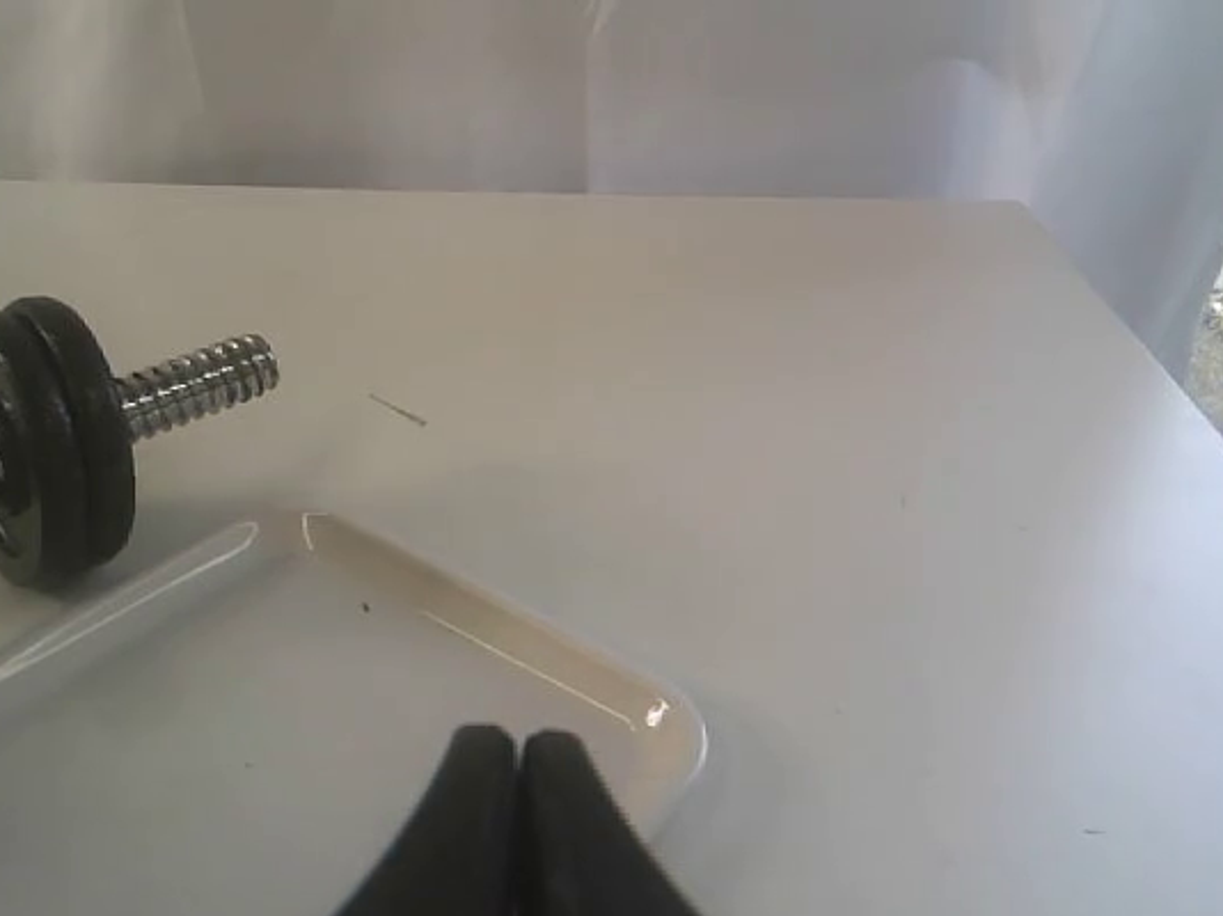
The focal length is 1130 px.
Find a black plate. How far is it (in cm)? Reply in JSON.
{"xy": [104, 459], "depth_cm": 38.1}
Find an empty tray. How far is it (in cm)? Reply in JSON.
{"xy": [248, 759], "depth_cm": 35.4}
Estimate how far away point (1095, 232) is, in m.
0.779
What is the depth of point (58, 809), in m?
0.338
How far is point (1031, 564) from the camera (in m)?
0.431
